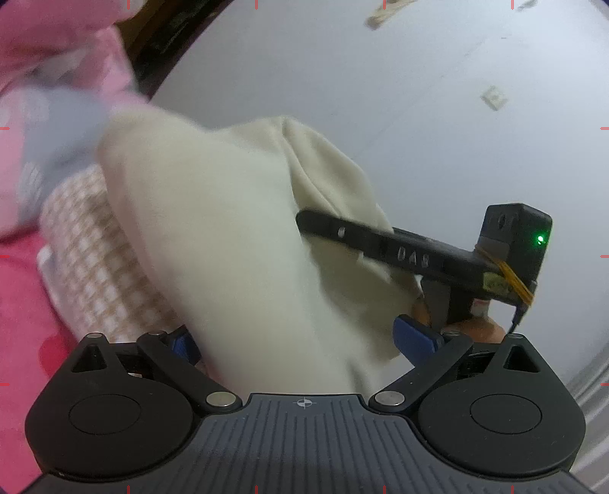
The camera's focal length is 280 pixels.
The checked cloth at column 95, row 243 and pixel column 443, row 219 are 1.068 meters apart.
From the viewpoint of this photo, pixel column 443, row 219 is 0.983 meters away.
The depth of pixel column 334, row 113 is 1.076 meters.
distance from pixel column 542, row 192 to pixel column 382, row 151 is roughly 0.691 meters
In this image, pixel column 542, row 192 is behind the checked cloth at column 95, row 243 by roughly 0.686 meters.
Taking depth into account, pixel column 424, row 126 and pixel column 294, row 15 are 0.874 meters apart.
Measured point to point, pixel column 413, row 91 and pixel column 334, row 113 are 0.342 meters apart.
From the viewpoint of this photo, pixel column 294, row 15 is 1.072 meters away.
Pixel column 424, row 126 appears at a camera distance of 0.962 meters.
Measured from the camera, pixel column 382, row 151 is 1.031 meters away.
